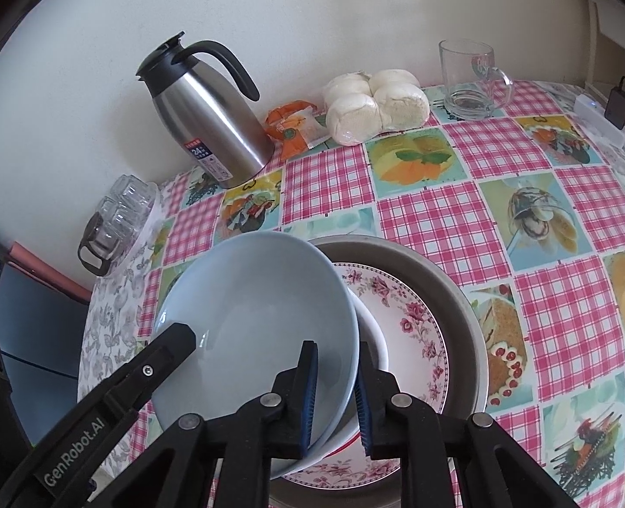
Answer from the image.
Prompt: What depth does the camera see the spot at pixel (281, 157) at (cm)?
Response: 39.3 cm.

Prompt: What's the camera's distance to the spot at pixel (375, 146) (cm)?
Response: 35.2 cm.

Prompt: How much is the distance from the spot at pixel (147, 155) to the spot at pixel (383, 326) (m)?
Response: 0.668 m.

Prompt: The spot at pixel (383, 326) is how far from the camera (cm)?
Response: 20.8 cm.

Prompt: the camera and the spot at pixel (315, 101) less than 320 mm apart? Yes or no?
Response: No.

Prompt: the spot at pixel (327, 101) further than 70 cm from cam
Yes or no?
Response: No.

